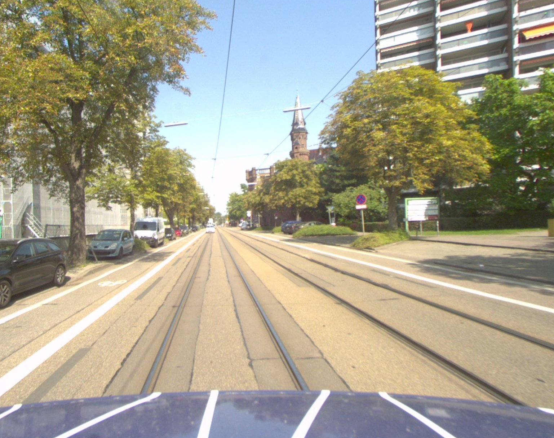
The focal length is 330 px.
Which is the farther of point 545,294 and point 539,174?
point 539,174

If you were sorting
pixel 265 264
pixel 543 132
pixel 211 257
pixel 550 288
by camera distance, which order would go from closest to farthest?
pixel 550 288, pixel 265 264, pixel 211 257, pixel 543 132

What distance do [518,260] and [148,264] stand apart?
14.1 metres

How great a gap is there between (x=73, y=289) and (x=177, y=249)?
1322cm

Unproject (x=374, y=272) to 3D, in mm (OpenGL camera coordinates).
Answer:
(2878, -1681, -11072)

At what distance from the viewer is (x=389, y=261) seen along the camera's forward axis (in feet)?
46.2

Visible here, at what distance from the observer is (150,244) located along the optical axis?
924 inches

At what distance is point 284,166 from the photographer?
154 feet

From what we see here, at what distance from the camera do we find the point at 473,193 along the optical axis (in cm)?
3063

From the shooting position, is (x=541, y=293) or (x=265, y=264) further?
(x=265, y=264)

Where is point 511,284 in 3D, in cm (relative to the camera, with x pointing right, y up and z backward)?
(558, -164, -934)

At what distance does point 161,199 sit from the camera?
97.8ft

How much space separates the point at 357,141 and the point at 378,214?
1759 cm

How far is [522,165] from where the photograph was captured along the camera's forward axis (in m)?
28.9

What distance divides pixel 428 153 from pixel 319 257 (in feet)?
28.5

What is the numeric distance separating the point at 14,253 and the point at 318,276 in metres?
8.17

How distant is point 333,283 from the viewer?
9.10 meters

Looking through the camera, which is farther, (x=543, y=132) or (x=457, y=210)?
(x=457, y=210)

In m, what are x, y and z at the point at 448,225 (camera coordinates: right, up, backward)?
(13.51, -0.60, -30.24)

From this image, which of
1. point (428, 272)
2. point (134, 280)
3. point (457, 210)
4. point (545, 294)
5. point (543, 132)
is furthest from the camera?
point (457, 210)

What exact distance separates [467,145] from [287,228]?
22605mm

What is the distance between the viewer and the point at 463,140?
20.6 meters

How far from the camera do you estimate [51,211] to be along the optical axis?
30.1 metres
